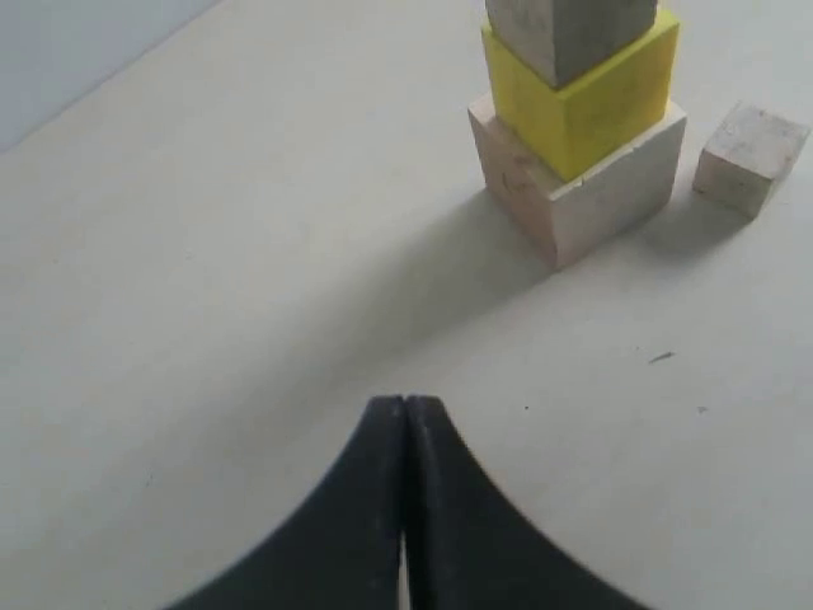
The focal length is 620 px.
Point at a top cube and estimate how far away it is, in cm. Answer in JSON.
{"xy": [563, 38], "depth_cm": 23.8}
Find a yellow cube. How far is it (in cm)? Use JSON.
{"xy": [582, 121], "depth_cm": 27.7}
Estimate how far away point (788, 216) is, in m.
0.35
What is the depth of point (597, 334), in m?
0.35
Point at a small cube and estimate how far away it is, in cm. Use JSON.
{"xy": [755, 149], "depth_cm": 33.4}
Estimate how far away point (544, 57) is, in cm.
25.2
